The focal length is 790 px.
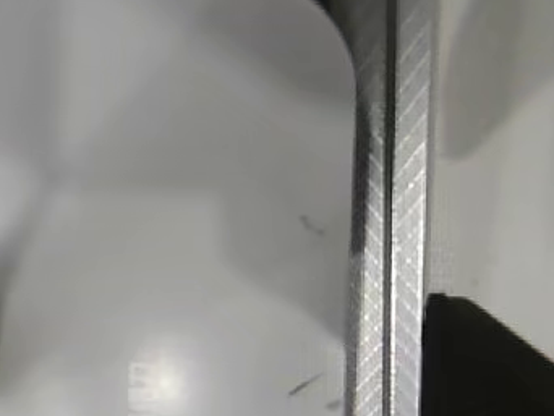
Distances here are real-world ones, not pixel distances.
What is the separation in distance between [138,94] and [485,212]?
0.249 ft

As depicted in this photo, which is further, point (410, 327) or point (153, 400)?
point (410, 327)

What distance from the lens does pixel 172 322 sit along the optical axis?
11.9 cm

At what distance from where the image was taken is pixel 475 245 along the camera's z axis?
0.518ft

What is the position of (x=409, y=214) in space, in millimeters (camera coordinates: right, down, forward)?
(25, 1, 152)

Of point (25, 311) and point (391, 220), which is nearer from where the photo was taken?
point (25, 311)

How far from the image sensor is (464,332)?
4.18 inches

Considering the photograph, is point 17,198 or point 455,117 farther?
point 455,117

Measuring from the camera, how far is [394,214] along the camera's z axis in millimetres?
151

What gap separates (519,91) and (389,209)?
30 mm

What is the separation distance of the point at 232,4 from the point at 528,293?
0.091m

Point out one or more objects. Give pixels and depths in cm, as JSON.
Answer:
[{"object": "frame rail", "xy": [410, 151], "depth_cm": 14.6}, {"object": "white eraser", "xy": [164, 282], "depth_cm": 11.7}]

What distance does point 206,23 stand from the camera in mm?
105

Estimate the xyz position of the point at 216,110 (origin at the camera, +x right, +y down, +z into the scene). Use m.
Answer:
(-0.008, -0.013, 0.108)

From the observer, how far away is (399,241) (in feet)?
0.504

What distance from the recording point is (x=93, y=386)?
0.125m

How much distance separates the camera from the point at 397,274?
15.6 centimetres

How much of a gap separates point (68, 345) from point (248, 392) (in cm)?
2.9
